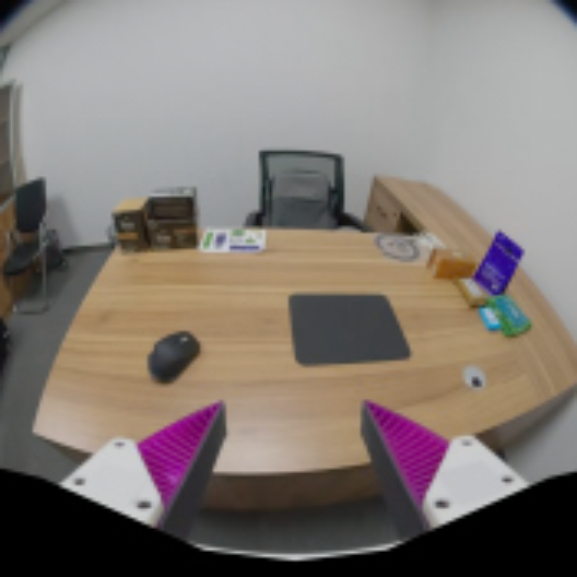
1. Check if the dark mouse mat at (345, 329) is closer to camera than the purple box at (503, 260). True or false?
true
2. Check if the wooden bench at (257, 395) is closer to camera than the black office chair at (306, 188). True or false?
true
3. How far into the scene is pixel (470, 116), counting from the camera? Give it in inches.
46.4 inches
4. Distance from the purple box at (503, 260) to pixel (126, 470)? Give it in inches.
39.6 inches
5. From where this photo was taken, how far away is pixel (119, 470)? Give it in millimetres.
72 millimetres
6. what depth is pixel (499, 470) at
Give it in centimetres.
6.3 centimetres
